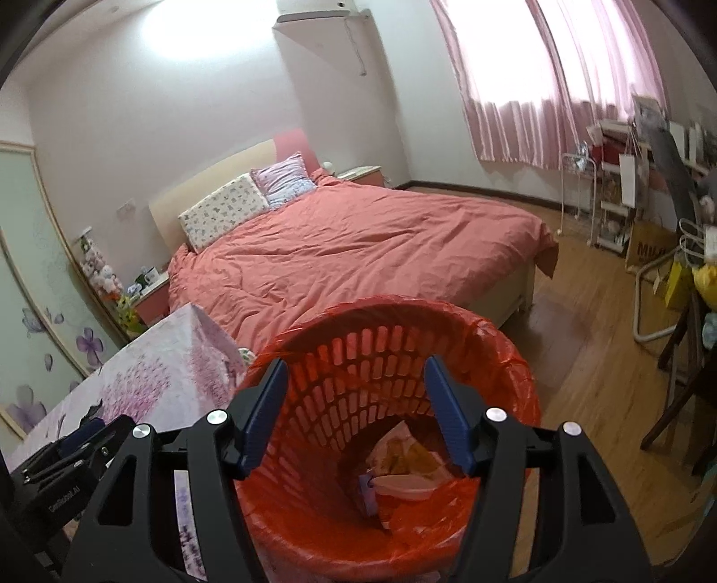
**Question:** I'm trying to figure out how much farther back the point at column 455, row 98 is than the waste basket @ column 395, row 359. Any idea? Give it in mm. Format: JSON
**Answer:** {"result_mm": 1555}

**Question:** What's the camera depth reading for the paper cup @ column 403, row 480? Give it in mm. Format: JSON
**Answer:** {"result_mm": 295}

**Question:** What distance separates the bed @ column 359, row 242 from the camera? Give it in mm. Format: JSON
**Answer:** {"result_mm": 1063}

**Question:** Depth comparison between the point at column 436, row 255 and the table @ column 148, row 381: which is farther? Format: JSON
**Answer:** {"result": "point at column 436, row 255"}

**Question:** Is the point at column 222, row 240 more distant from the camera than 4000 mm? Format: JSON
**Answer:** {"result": false}

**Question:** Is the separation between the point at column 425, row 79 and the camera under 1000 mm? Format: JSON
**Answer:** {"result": false}

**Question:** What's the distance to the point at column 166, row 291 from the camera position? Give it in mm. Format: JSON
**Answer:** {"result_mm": 1672}

